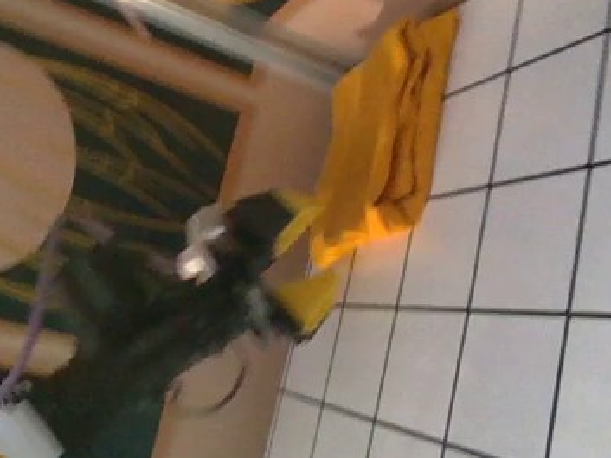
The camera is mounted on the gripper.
From the camera's point of view, is the shirt at pixel (395, 142) or the point at (340, 44) farther away?
1. the point at (340, 44)
2. the shirt at pixel (395, 142)
1
How far away does the point at (96, 324) sit from the point where this was shot?
1. 14.2 cm
2. 52.6 cm
3. 27.3 cm
2
Could you tell me how far apart the shirt at pixel (395, 142) and the point at (96, 324) really are?
1. 16.1 cm
2. 8.6 cm
3. 4.6 cm
4. 30.0 cm
4
